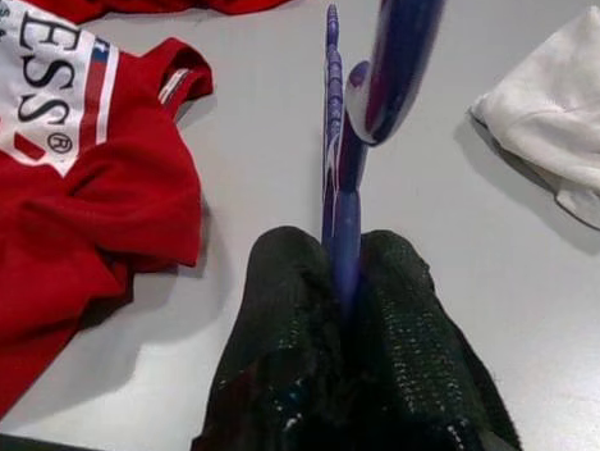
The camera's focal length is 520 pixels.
So which is further, pixel (172, 356) or pixel (131, 126)?

Pixel (131, 126).

How far apart, point to point, are pixel (172, 356) and pixel (87, 144)? Roughly is fine.

17 centimetres.

i need the depth for pixel (87, 144)
Roughly is fine.

33 centimetres.

quick q: pixel (557, 385) under 28 centimetres from the cam? (yes/no)

Yes.

